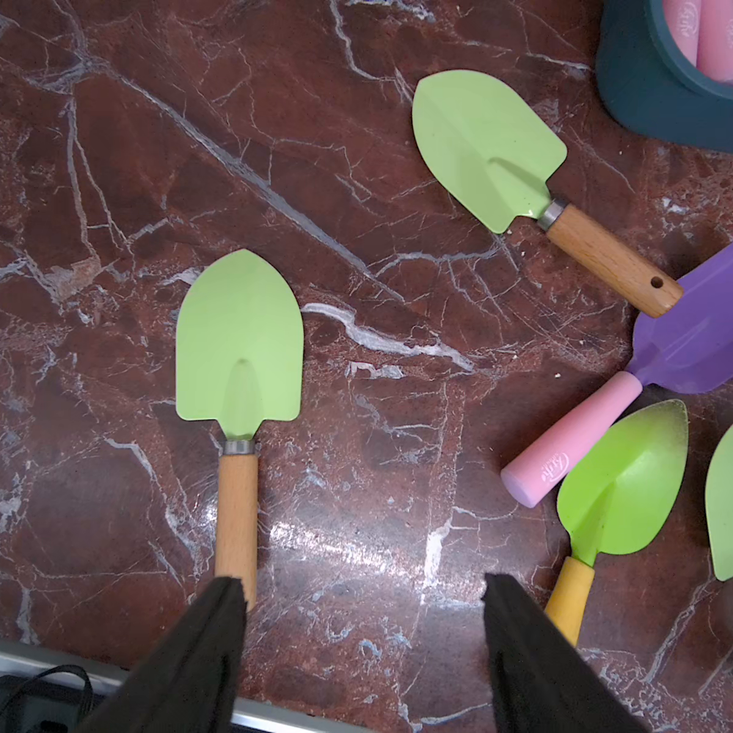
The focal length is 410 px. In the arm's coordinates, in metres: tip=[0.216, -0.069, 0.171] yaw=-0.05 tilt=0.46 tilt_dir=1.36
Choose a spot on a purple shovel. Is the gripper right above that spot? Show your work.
Purple shovel: pixel (728, 322)
Where the gripper would land: (340, 447)
Offset right in the image ≈ 0.248 m
Offset up in the image ≈ 0.073 m
Image right, in the arm's axes = (cos(yaw), sin(yaw)) = (cos(-0.05), sin(-0.05)) = (0.999, -0.050)
Image up, in the arm's axes = (-sin(yaw), cos(yaw)) = (0.050, 0.999)
Move = offset right × image right + offset up × image up = 0.248 × (0.999, -0.050) + 0.073 × (0.050, 0.999) = (0.251, 0.061) m
Target = tip + move = (0.216, -0.069) + (0.251, 0.061) = (0.467, -0.008) m
Distance to move = √(0.251² + 0.061²) = 0.258 m
Lined up (within 0.02 m)? 0.258 ≥ 0.02, so no
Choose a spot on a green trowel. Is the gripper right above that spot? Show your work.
Green trowel: pixel (488, 146)
Where the gripper would land: (340, 447)
Offset right in the image ≈ 0.092 m
Offset up in the image ≈ 0.176 m
Image right, in the arm's axes = (cos(yaw), sin(yaw)) = (cos(-0.05), sin(-0.05)) = (0.999, -0.050)
Image up, in the arm's axes = (-sin(yaw), cos(yaw)) = (0.050, 0.999)
Move = offset right × image right + offset up × image up = 0.092 × (0.999, -0.050) + 0.176 × (0.050, 0.999) = (0.101, 0.171) m
Target = tip + move = (0.216, -0.069) + (0.101, 0.171) = (0.317, 0.102) m
Distance to move = √(0.101² + 0.171²) = 0.199 m
Lined up (within 0.02 m)? 0.199 ≥ 0.02, so no
